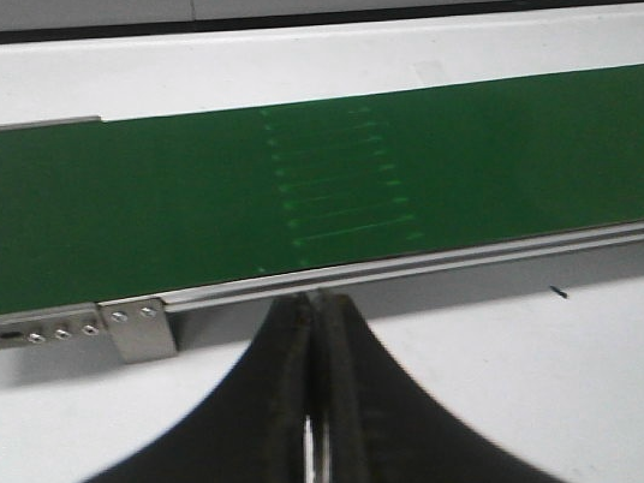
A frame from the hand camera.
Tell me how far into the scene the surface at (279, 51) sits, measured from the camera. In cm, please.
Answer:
58.2 cm
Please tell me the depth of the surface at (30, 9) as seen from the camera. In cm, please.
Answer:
54.4 cm
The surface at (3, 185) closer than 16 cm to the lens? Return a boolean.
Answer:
false
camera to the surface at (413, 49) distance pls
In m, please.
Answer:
0.595 m
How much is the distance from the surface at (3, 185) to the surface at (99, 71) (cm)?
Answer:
21.5 cm
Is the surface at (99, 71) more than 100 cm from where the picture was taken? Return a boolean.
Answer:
false
